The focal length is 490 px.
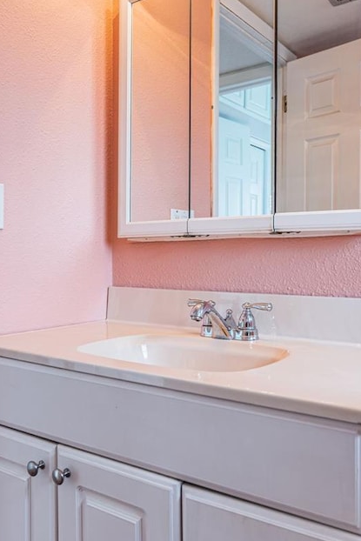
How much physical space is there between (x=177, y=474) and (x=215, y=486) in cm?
7

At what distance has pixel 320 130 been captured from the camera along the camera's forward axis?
1.13 metres

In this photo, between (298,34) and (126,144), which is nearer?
(298,34)

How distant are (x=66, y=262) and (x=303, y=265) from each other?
0.68 metres

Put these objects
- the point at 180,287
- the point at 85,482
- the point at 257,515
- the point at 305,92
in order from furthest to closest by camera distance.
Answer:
the point at 180,287, the point at 305,92, the point at 85,482, the point at 257,515

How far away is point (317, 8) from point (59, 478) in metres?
1.18

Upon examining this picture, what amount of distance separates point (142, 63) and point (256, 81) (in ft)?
1.37

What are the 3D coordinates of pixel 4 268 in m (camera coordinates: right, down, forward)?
(-0.45, -0.01, 1.27)

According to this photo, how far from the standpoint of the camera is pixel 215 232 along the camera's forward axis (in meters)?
1.29

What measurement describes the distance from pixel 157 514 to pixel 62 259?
779mm

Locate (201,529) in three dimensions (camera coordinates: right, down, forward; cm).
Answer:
(3, 41, 81)

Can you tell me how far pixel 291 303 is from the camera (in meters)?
1.18

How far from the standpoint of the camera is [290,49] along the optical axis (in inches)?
46.0

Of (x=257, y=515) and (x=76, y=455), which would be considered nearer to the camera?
(x=257, y=515)

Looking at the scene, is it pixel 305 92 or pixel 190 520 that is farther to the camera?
pixel 305 92

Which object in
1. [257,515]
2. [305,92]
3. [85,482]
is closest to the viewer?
[257,515]

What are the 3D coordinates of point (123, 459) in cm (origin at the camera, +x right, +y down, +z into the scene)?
(-10, 34, 91)

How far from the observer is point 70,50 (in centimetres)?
141

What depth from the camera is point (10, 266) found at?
1.29 meters

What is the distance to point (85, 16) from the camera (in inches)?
57.4

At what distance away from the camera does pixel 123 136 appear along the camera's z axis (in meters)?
1.50

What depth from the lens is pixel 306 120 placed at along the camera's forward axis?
1147 mm

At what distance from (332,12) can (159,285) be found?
842 mm
